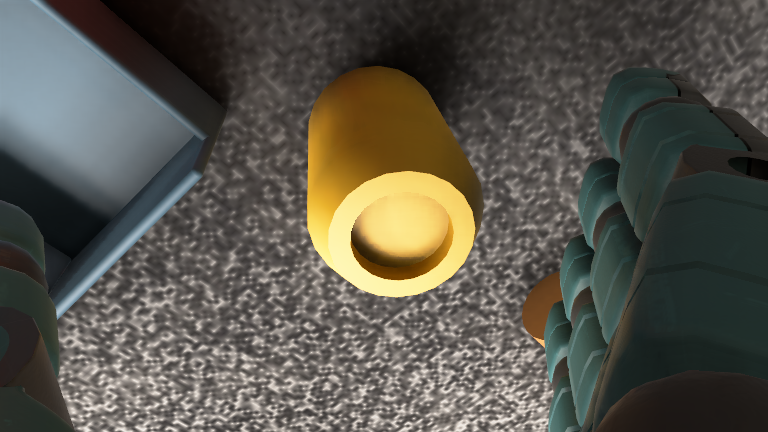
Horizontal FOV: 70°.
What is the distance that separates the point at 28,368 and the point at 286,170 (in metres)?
0.148

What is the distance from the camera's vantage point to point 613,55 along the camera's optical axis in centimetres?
23.0

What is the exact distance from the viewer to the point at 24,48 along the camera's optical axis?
19.8cm

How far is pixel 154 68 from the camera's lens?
0.639 ft

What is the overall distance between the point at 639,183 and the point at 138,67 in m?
0.159

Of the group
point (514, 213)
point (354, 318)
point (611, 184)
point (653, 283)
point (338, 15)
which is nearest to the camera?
point (653, 283)

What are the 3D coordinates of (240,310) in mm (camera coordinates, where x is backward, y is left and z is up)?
(-275, 71, -47)

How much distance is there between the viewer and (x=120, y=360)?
282mm

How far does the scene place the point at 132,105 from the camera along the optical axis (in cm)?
21.2

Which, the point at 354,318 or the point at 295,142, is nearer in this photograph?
the point at 295,142

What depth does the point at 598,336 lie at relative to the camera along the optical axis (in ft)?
0.467

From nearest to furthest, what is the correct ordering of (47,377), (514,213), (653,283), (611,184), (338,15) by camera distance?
1. (653,283)
2. (47,377)
3. (611,184)
4. (338,15)
5. (514,213)

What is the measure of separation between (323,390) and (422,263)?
165 millimetres

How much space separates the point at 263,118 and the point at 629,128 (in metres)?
0.144

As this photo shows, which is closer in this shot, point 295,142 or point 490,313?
point 295,142

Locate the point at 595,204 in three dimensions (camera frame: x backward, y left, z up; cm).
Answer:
(-15.8, -6.1, 0.3)

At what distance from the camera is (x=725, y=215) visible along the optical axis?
7.6cm

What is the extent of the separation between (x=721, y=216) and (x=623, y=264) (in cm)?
4.9

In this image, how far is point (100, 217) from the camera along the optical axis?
0.234 meters

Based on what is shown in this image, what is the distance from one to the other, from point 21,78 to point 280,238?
0.386 feet

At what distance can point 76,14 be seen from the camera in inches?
6.93

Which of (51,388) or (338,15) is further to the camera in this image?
(338,15)

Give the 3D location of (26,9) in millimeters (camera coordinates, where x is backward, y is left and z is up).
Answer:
(-192, 124, 72)
